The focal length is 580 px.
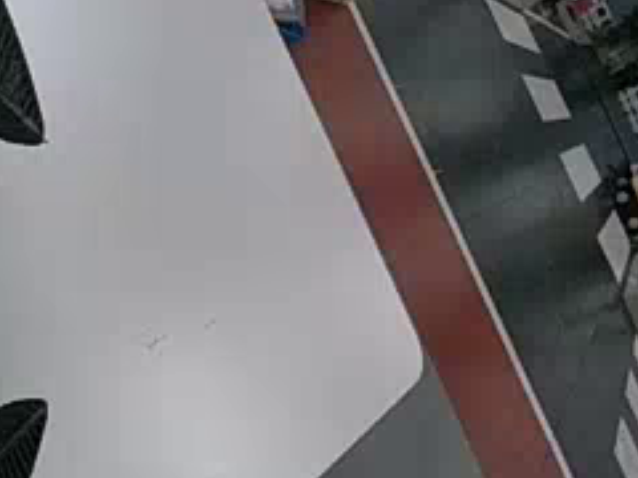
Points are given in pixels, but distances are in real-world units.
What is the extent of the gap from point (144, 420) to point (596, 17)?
13871 millimetres

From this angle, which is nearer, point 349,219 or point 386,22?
point 349,219

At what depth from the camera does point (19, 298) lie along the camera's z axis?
29.7cm

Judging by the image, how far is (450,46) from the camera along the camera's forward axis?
15.003ft

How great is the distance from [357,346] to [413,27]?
3.80 meters

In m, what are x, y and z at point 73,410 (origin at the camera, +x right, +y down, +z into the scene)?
(-0.132, 0.092, 0.295)

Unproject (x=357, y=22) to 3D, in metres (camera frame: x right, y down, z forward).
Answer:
(0.198, -1.167, 3.204)

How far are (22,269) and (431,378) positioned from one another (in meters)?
2.20

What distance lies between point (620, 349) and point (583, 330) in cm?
96.7

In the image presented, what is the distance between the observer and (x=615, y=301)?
578.0 cm

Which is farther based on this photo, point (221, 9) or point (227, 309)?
point (221, 9)

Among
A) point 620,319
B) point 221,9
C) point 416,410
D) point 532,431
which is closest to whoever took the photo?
point 221,9

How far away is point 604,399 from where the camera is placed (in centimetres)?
423.0

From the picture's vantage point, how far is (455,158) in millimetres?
3659

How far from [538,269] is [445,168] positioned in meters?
1.22

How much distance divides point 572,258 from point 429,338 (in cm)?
312.9

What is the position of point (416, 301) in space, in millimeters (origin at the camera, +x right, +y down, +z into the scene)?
(404, 267, 2483)

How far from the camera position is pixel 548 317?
3.94 metres

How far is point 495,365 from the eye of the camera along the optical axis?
2924mm

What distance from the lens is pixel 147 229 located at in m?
0.39

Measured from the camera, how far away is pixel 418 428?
6.954ft

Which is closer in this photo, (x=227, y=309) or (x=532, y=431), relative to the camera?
(x=227, y=309)

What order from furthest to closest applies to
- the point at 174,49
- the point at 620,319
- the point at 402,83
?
the point at 620,319 → the point at 402,83 → the point at 174,49
